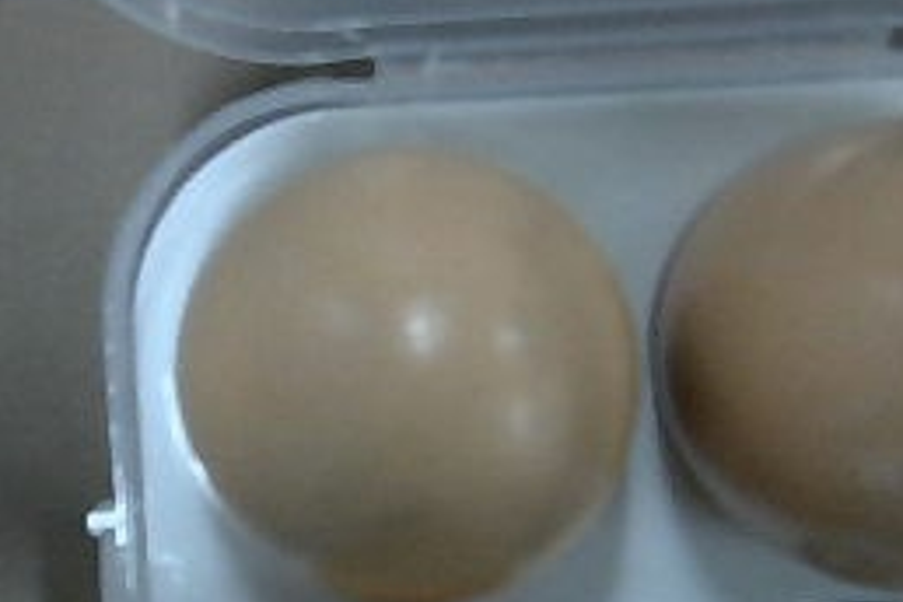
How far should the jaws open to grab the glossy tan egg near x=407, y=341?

About 3.9 cm.

